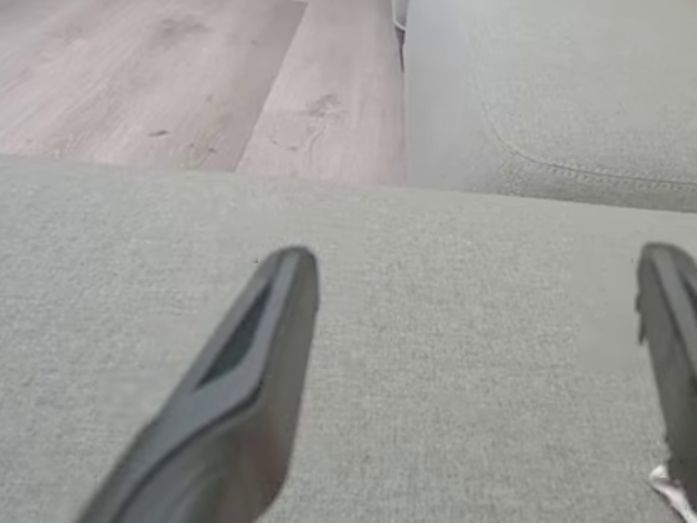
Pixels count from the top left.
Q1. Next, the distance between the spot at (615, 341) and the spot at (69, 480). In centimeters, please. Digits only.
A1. 20.2

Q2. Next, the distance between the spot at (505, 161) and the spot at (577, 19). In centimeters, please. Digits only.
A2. 35.7

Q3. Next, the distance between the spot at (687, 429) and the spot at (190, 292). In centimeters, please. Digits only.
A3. 27.9

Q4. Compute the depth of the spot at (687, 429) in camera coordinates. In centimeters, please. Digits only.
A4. 8.0

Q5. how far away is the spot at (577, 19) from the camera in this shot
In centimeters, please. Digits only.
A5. 90.8

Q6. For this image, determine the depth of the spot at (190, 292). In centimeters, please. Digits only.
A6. 34.2

